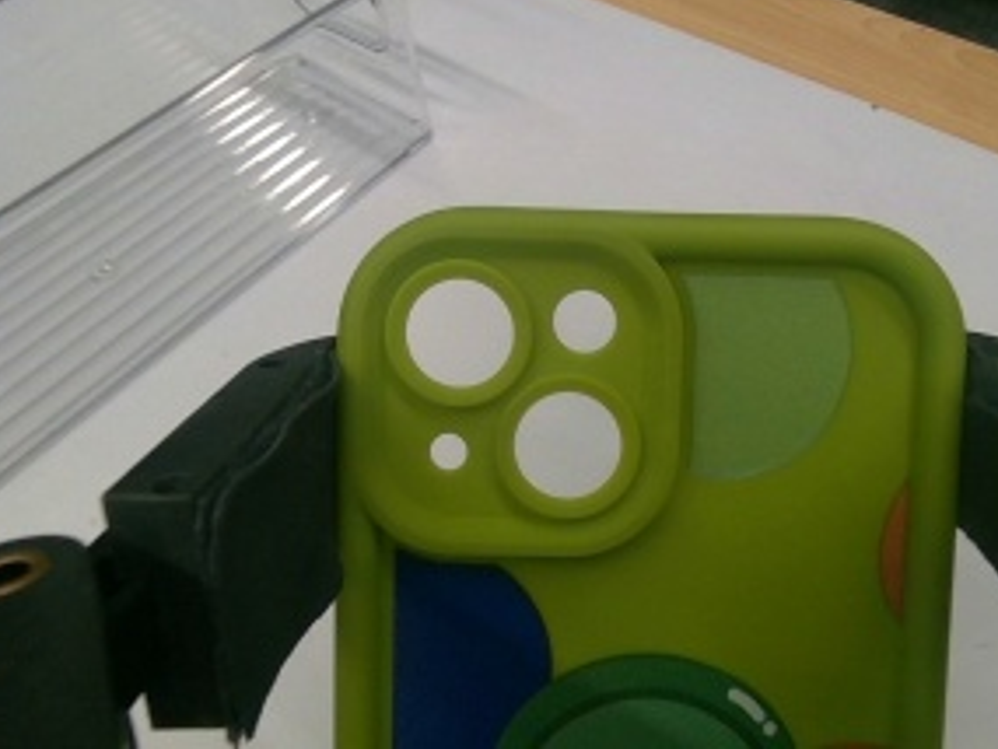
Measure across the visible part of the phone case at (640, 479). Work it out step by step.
Actual span ≈ 6.9 cm
Edges: (341, 479), (954, 479)
Apparent span = 954 − 341 = 613 px
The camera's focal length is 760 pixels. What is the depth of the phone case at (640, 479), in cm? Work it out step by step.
Distance = focal length × actual span / apparent span = 760 × 6.9 / 613 = 8.6 cm
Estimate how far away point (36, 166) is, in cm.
29.8
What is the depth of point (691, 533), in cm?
8.5
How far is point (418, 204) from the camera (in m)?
0.28
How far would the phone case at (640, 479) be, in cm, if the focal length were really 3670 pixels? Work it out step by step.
Distance = focal length × actual span / apparent span = 3670 × 6.9 / 613 = 41.3 cm
